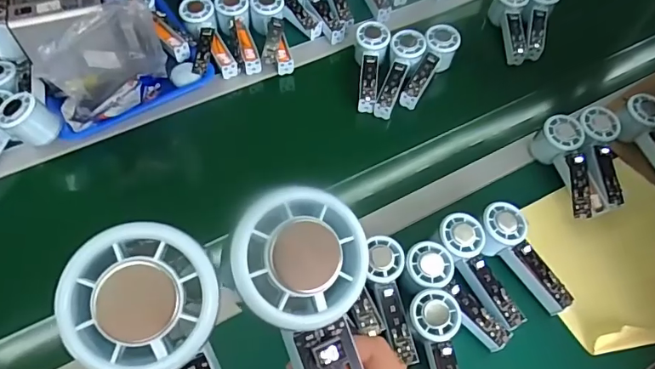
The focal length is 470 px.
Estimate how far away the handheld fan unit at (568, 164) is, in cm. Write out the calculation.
Edges: (548, 118), (590, 217)
Actual size ≈ 15.7 cm
Size in the image = √((590 − 548)² + (217 − 118)²) = 108 px
Distance from the camera = focal length × actual size ÷ size in the image = 470 × 15.7 ÷ 108 = 68.3 cm
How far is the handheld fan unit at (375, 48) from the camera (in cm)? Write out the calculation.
Edges: (378, 21), (357, 110)
Actual size ≈ 15.1 cm
Size in the image = √((378 − 357)² + (110 − 21)²) = 91 px
Distance from the camera = focal length × actual size ÷ size in the image = 470 × 15.1 ÷ 91 = 78.0 cm
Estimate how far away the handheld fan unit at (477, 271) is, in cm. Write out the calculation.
Edges: (445, 217), (524, 322)
Actual size ≈ 16.5 cm
Size in the image = √((524 − 445)² + (322 − 217)²) = 131 px
Distance from the camera = focal length × actual size ÷ size in the image = 470 × 16.5 ÷ 131 = 59.2 cm
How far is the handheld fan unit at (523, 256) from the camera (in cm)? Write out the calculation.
Edges: (488, 205), (554, 315)
Actual size ≈ 16.5 cm
Size in the image = √((554 − 488)² + (315 − 205)²) = 128 px
Distance from the camera = focal length × actual size ÷ size in the image = 470 × 16.5 ÷ 128 = 60.6 cm
